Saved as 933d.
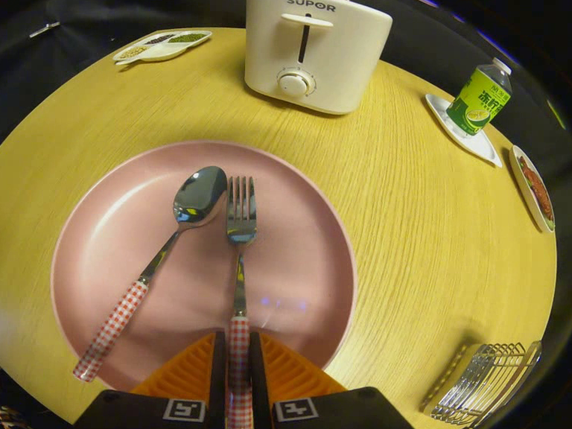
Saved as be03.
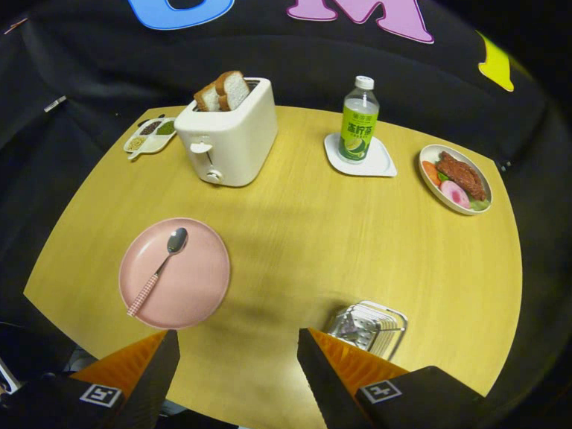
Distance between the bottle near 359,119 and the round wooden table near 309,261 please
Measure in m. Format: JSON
{"answer_m": 0.282}
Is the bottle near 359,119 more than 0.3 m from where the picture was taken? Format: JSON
{"answer": true}
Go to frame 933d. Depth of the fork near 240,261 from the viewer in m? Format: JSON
{"answer_m": 0.150}
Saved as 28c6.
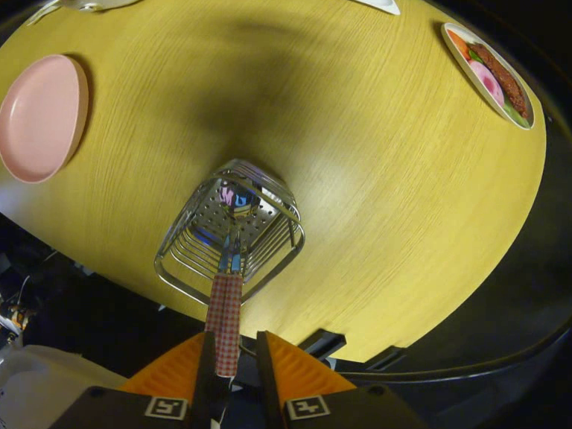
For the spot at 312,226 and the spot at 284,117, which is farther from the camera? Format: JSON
{"answer": "spot at 312,226"}
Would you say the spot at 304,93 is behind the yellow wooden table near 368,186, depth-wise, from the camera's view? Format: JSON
{"answer": false}
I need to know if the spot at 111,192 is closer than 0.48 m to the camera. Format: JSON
{"answer": true}
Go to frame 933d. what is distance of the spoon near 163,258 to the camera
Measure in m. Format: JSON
{"answer_m": 0.144}
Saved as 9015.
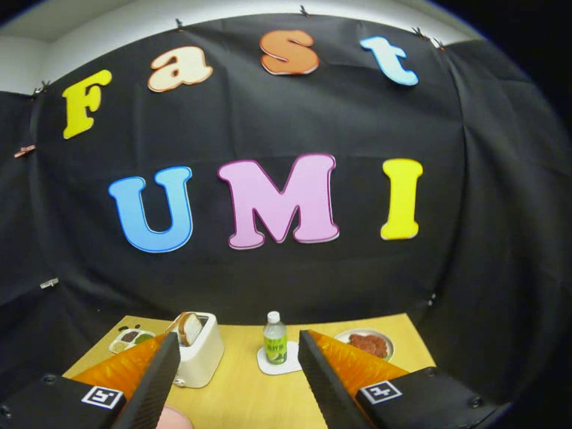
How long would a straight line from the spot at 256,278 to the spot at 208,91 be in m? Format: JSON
{"answer_m": 0.736}
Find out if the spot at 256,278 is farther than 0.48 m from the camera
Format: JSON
{"answer": true}
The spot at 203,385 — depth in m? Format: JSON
{"answer_m": 0.449}
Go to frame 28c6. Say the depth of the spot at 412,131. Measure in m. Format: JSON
{"answer_m": 0.210}
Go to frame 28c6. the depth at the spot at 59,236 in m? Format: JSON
{"answer_m": 0.245}
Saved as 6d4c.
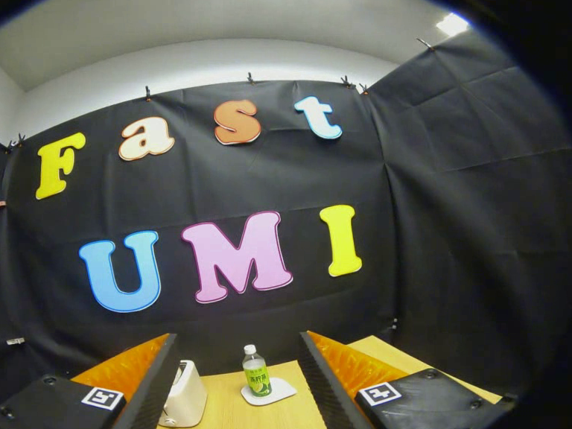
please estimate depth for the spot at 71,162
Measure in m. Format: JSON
{"answer_m": 0.744}
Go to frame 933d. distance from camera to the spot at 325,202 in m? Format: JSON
{"answer_m": 0.162}
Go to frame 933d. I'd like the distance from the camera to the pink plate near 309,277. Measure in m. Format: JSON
{"answer_m": 0.155}
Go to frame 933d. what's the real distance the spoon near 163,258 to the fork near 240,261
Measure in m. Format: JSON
{"answer_m": 0.052}
